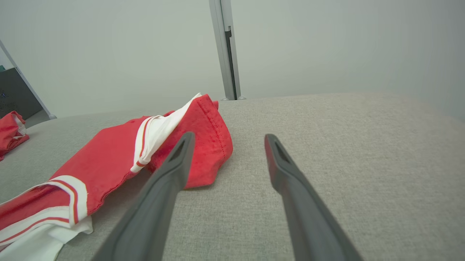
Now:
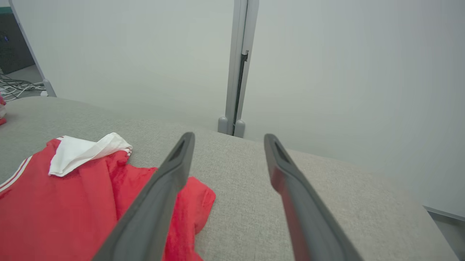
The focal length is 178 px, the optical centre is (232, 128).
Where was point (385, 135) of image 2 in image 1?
[380, 68]
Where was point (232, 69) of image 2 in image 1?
[220, 49]
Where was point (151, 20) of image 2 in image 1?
[137, 26]
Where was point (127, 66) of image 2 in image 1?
[125, 77]
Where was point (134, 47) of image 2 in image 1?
[127, 56]
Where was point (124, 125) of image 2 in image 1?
[136, 113]
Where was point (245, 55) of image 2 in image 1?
[228, 31]
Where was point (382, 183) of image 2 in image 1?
[385, 94]
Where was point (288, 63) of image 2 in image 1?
[269, 27]
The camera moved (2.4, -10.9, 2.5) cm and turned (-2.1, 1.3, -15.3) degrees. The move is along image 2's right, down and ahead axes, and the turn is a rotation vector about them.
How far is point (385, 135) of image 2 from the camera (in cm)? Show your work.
Same point in image 1: (380, 68)
Lens distortion: too large to triangulate
Depth ~ 56.5 cm
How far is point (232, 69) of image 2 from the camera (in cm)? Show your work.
Same point in image 1: (220, 49)
Lens distortion: small
Corrected for the turn = (220, 49) rotated by (2.1, -1.3, 15.3) degrees = (238, 40)
Shift in y = 40 - 69 = -29 px
Pixels from centre = 40 - 128 = -88 px
Depth = (focal length * move down - pixels from centre * move ahead) / shift = (178 * (-10.9) - (-88) * 2.5) / (-29) = (-1940.2 - (-220)) / (-29) = -1720.2 / (-29) = 59.3 cm
